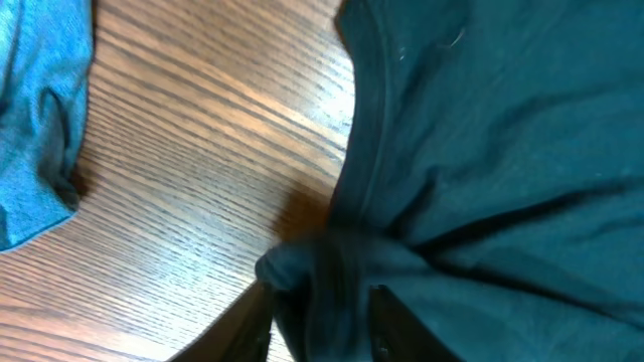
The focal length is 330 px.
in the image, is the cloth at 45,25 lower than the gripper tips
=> No
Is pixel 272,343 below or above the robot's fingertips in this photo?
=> Below
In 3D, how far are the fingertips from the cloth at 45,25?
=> Around 15.0 cm
